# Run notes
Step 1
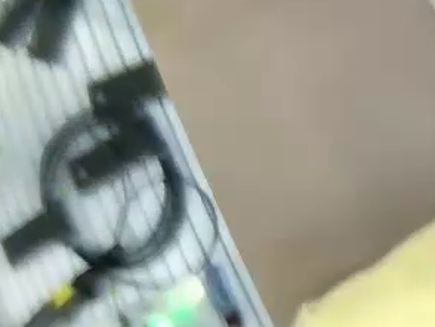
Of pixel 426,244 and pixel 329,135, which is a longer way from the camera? pixel 329,135
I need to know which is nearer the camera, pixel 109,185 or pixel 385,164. pixel 385,164
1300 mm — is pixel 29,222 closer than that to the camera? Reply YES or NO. YES
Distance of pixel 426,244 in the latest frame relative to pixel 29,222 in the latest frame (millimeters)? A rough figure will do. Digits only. 600
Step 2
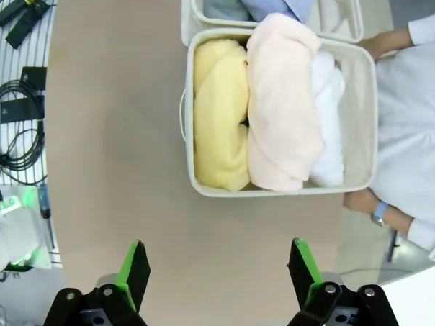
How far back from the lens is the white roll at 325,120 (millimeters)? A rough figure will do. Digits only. 394
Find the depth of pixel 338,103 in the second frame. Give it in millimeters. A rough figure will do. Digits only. 414
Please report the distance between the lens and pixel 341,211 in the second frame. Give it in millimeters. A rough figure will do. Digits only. 509
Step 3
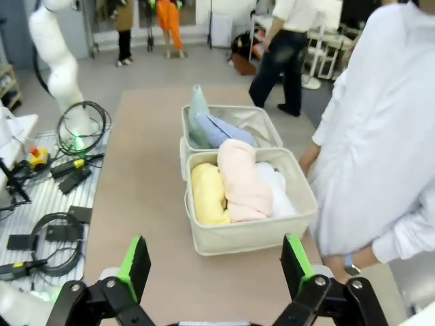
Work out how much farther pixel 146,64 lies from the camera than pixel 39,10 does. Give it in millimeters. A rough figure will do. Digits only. 2757
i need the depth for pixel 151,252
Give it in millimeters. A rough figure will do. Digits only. 573
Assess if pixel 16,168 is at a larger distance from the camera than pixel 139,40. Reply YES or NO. NO
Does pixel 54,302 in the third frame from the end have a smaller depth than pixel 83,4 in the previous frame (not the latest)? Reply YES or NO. NO
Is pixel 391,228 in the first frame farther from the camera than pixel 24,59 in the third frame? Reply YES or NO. NO
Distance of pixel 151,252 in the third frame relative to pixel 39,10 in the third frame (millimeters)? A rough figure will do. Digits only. 889
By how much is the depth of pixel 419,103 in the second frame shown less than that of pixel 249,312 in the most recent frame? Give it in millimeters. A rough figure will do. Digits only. 126
